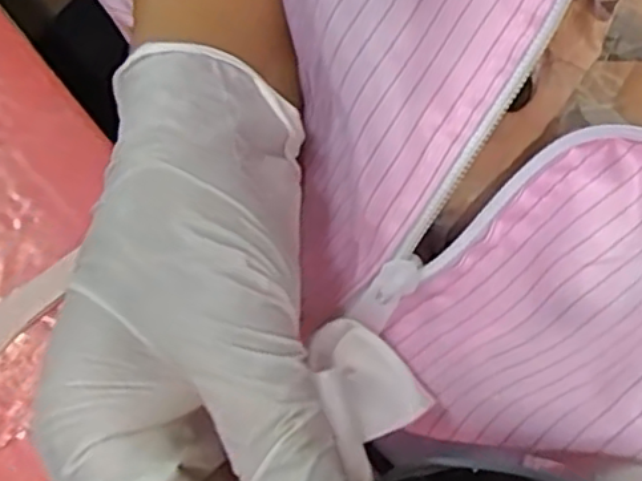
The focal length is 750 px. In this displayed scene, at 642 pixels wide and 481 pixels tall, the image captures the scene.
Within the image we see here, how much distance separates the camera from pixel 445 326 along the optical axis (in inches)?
7.83

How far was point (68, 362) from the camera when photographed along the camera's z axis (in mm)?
172

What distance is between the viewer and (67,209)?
0.346m

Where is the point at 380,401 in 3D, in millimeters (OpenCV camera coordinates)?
(15, 38, 180)

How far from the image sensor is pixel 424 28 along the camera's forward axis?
180 mm

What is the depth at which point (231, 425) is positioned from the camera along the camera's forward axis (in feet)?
0.529

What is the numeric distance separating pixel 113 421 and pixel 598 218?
0.117 meters

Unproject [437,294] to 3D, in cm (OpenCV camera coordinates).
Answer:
(3.2, 1.4, 20.0)

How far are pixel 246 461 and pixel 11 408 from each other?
7.16 inches

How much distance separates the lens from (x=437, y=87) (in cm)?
18.3

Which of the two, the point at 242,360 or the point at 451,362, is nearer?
the point at 242,360

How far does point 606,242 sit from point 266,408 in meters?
0.087

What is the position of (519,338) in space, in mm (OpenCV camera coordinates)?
(50, 24, 184)

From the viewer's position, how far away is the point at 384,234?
19.4 centimetres

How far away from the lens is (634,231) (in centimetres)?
17.1

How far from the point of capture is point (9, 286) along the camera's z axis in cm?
33.1

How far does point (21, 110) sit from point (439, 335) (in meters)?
0.263

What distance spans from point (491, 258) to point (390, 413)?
4.8 cm

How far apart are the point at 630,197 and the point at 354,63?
79mm
